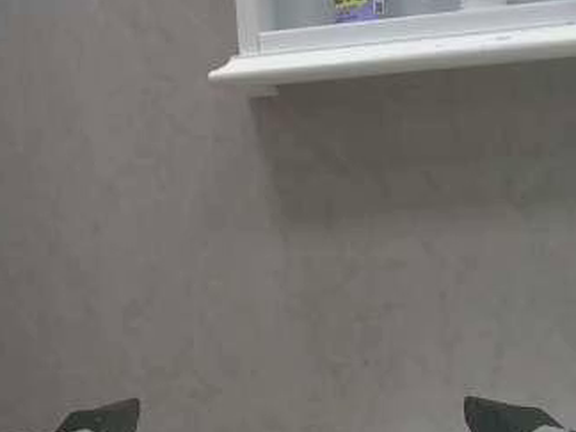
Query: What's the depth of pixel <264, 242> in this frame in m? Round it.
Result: 0.68 m.
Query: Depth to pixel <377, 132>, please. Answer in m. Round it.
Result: 0.65 m.
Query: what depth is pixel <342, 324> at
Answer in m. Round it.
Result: 0.67 m.
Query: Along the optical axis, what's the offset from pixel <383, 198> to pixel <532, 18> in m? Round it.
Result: -0.13 m.
